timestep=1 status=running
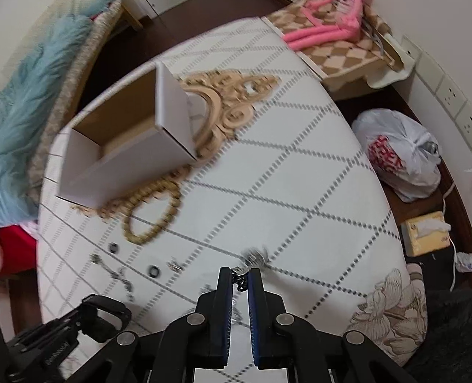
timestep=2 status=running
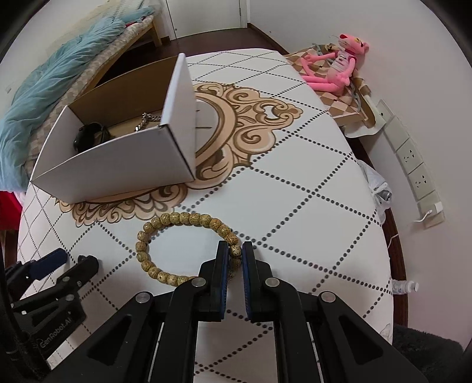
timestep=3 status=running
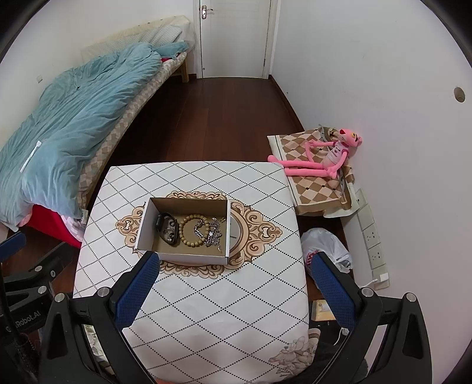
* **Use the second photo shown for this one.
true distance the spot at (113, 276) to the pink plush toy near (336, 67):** 79 centimetres
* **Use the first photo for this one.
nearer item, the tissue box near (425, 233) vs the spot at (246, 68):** The spot at (246, 68)
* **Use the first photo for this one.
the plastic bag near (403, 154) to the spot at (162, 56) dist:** 55 centimetres
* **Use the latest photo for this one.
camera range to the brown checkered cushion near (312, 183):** 78 centimetres
